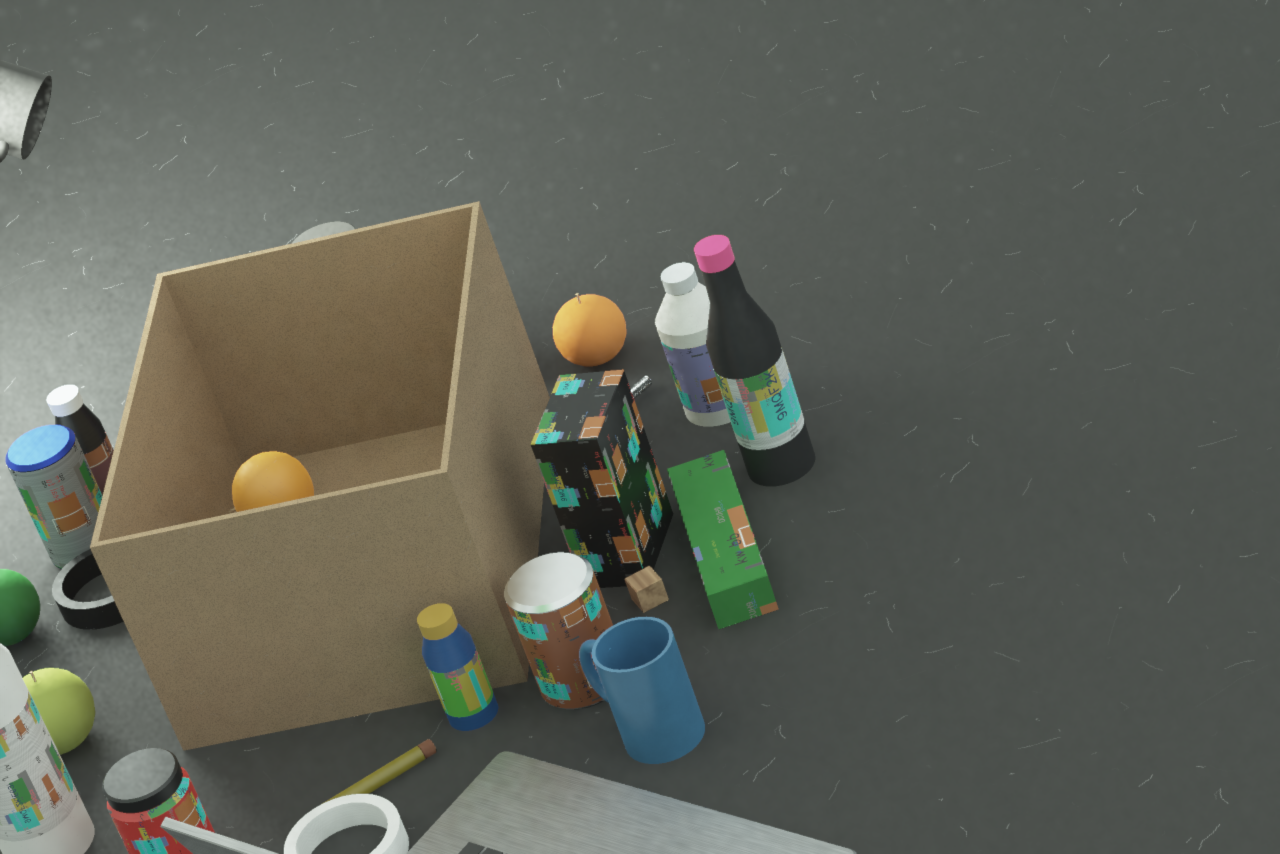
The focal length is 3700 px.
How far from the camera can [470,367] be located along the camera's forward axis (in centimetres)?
306.4

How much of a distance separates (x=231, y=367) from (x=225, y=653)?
39.6 centimetres

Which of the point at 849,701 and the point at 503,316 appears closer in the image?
the point at 849,701

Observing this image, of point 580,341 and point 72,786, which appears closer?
point 72,786

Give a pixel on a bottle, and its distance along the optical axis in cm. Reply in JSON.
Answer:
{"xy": [752, 373], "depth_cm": 308.5}

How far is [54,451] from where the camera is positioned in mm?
3284

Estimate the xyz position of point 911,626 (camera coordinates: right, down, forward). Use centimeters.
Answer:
(21.6, 15.9, 294.9)

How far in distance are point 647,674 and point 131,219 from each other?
1.204 m

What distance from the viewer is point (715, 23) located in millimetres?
3839

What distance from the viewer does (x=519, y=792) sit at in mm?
2898

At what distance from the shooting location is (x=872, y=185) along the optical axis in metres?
3.499

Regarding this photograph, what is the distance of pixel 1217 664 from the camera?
9.218 ft

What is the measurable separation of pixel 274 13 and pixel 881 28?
0.771 metres

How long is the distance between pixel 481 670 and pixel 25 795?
0.377 metres

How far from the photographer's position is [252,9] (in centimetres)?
416.3

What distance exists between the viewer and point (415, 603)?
298.5 cm

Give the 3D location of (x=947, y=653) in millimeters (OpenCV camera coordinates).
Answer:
(242, 178, 2909)

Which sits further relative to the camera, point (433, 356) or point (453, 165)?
point (453, 165)
